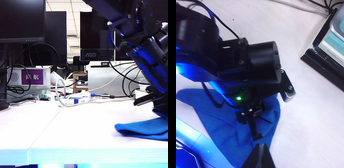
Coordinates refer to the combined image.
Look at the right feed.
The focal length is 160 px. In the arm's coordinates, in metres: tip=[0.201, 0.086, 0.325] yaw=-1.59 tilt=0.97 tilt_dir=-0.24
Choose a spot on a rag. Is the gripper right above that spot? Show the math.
Rag: at (218, 126)
Spot straight below the gripper: (232, 146)
Gap right in the image ≈ -0.035 m
Gap up in the image ≈ 0.040 m
Image right, in the arm's axes = (cos(yaw), sin(yaw)) = (cos(-1.59), sin(-1.59)) = (-0.019, -1.000)
Image up, in the arm's axes = (-sin(yaw), cos(yaw)) = (1.000, -0.019)
Move = gap right * image right + gap up * image up = -0.035 * (-0.019, -1.000) + 0.040 * (1.000, -0.019) = (0.041, 0.034) m
Goal = tip + move = (0.201, 0.086) + (0.041, 0.034) = (0.242, 0.120) m
Length of the move = sqrt(0.041^2 + 0.034^2) = 0.053 m
Lined up (within 0.02 m)? 0.053 >= 0.02, so no
